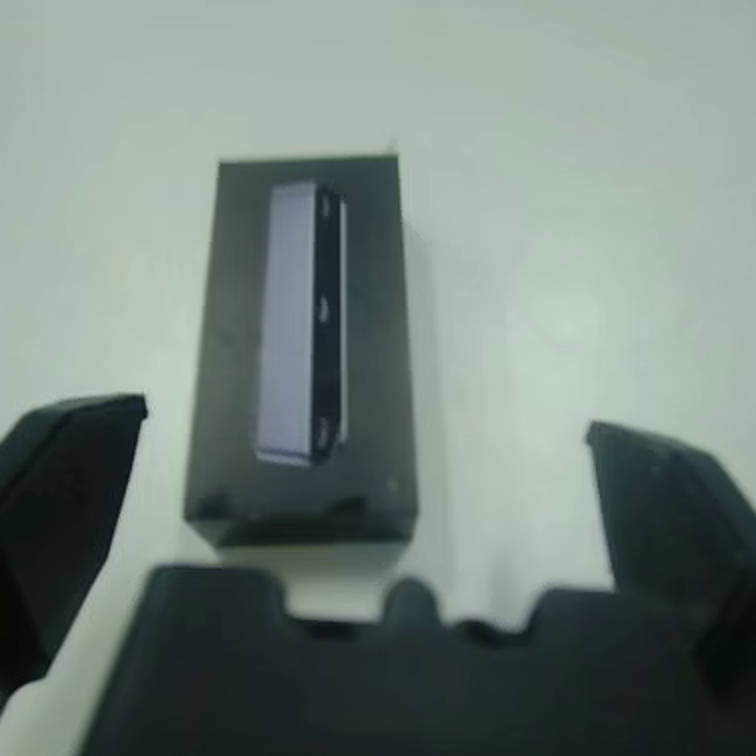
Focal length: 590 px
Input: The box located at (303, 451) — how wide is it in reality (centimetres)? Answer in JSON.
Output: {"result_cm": 5.4}
